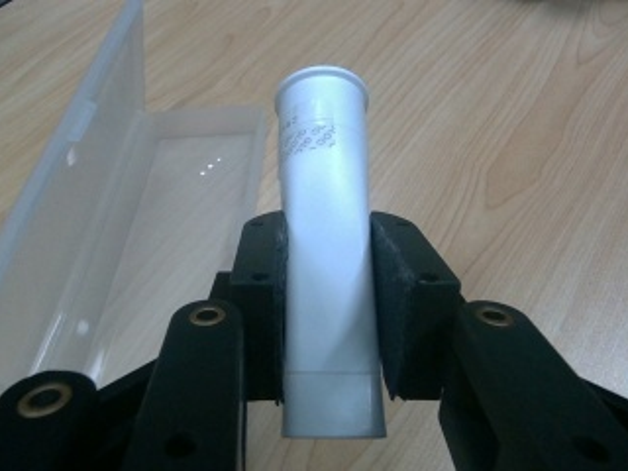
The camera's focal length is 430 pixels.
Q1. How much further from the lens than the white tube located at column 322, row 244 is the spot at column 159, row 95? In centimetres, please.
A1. by 19.9 centimeters

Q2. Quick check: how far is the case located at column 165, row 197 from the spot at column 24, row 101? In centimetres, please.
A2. Approximately 16.8 centimeters.

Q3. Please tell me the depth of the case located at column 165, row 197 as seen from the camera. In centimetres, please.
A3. 23.3 centimeters or so.

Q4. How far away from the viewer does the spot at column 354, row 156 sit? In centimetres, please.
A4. Somewhere near 9.3 centimeters.

